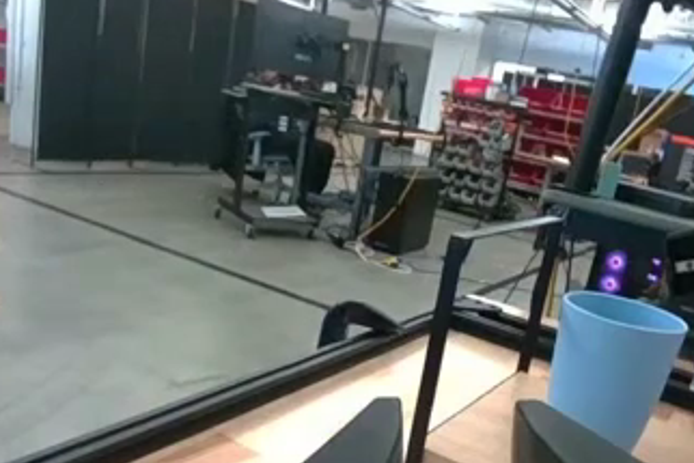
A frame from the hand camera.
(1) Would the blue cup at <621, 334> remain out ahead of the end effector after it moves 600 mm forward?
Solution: No
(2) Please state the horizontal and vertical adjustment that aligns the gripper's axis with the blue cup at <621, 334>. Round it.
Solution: You'd move 5 in right and 4 in down.
